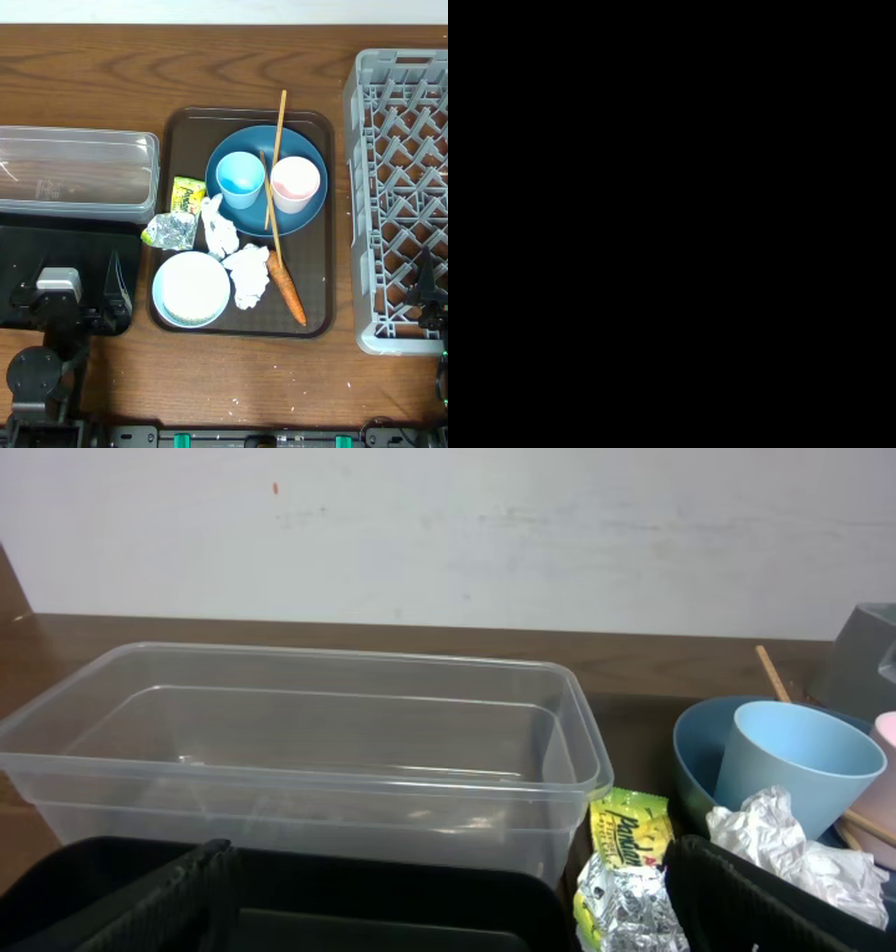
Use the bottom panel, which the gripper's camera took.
Question: How far away from the fingertips is the tub at (309,756)?
Options: 29.1 centimeters | 309.3 centimeters | 140.6 centimeters | 63.9 centimeters
Answer: 29.1 centimeters

